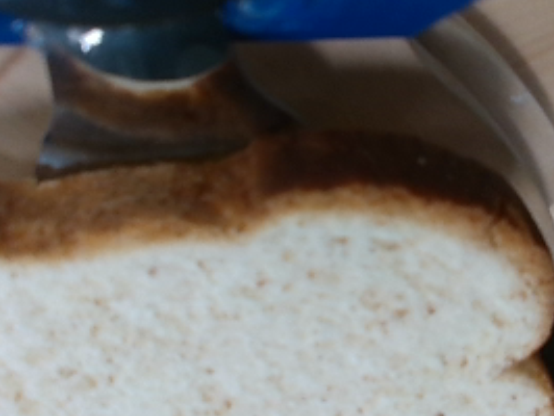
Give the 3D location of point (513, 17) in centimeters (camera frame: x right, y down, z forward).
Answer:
(4.4, -3.5, 11.7)

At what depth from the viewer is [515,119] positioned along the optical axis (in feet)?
0.356

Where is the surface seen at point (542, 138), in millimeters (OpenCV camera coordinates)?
(47, -12, 112)

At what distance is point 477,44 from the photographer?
102 mm

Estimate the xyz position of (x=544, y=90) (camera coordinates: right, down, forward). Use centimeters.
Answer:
(5.4, -2.4, 12.7)

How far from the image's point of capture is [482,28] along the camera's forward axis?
0.117 m

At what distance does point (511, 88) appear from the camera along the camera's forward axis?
0.346 feet

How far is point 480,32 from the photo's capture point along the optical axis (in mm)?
117

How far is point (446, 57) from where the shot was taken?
10.0cm

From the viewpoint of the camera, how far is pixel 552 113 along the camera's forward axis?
130mm

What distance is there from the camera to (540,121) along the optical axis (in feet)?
0.362

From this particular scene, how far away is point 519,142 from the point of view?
0.111 meters
